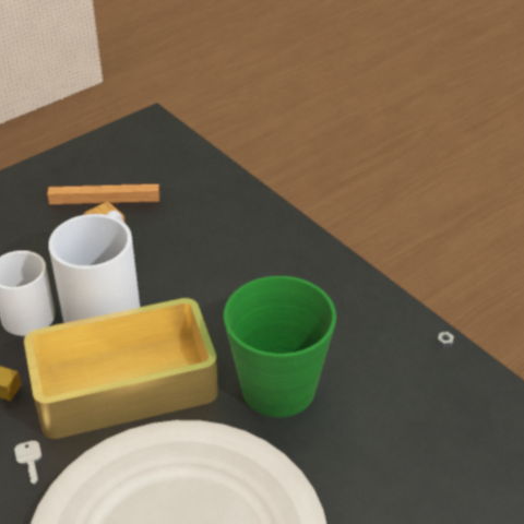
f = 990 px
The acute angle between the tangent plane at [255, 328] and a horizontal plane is 81 degrees.
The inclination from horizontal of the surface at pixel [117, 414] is 90 degrees.
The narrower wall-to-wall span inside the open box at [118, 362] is 7 centimetres.
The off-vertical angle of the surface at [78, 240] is 0 degrees.
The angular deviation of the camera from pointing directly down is 47 degrees.
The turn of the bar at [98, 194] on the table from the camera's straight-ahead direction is 88 degrees.
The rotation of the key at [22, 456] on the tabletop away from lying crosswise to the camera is 71 degrees.
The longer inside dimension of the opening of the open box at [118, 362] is 14 centimetres.
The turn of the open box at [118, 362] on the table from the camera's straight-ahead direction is 73 degrees.
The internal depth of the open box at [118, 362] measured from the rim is 4 centimetres.
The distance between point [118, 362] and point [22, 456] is 12 centimetres.
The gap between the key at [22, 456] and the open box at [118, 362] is 1 centimetre.
